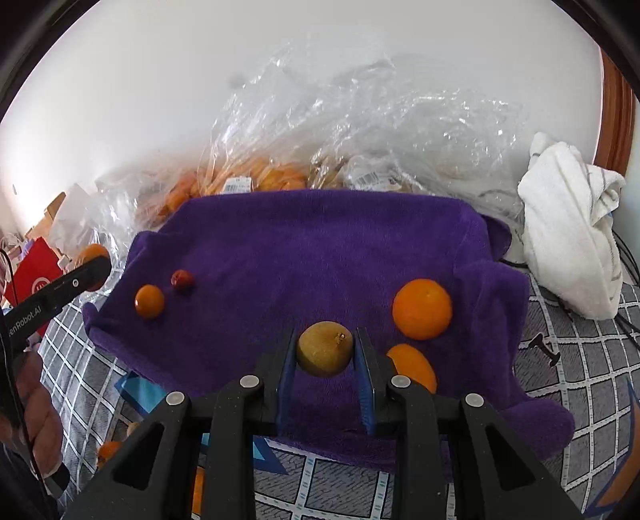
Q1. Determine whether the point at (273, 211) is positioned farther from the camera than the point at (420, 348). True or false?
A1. true

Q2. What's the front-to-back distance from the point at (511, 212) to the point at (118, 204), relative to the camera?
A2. about 5.9cm

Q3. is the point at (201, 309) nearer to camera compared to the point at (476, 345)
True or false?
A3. false

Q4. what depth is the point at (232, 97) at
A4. about 25.6cm

